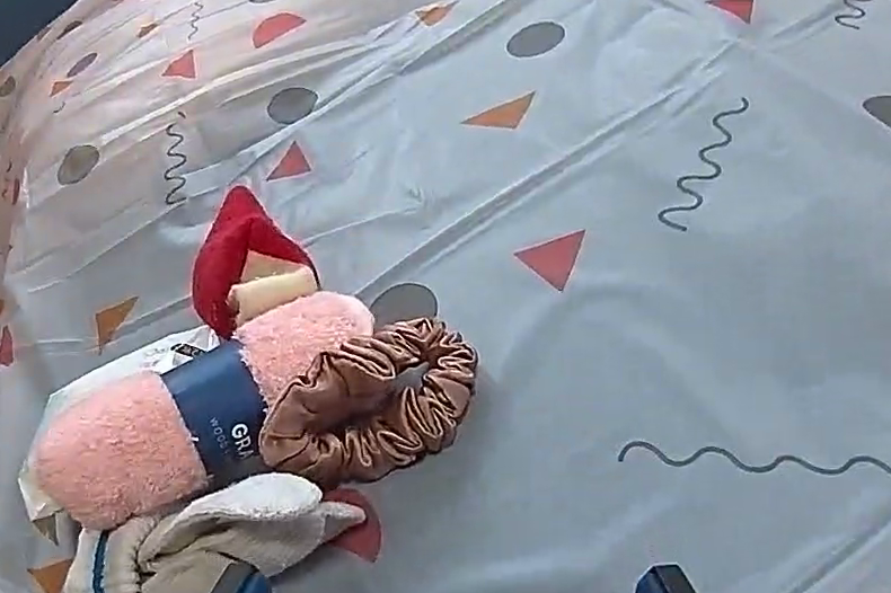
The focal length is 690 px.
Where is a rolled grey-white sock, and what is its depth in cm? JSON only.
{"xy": [186, 560], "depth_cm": 19.9}
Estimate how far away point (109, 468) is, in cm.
20.2
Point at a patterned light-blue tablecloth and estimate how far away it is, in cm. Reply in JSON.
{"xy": [750, 233], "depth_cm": 22.2}
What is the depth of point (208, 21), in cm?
42.9
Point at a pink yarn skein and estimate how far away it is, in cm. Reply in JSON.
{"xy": [152, 442], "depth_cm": 20.5}
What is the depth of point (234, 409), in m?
0.22
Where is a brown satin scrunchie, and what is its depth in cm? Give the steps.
Position in the image: (378, 414)
Edges: (262, 454), (477, 358)
Span in pixels = √((477 − 262)² + (454 − 358)²) = 235 px
Actual span ≈ 7.7 cm
Distance from the camera = focal length × actual span ÷ span in pixels = 690 × 7.7 ÷ 235 = 22.6 cm
